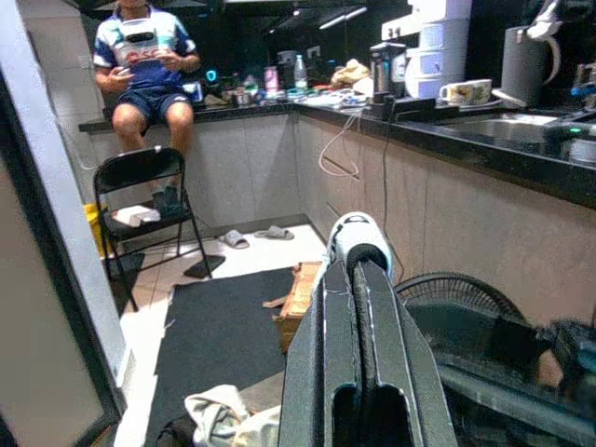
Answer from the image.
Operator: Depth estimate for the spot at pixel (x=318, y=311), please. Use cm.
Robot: 8 cm
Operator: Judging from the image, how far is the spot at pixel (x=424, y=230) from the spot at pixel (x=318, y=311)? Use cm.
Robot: 105 cm
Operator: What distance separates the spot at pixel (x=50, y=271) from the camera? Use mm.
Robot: 922 mm
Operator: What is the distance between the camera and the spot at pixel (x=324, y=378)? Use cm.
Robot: 6 cm
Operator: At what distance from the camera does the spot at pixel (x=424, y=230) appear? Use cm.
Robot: 107 cm
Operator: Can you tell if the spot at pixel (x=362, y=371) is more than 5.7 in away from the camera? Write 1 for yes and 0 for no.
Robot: 0
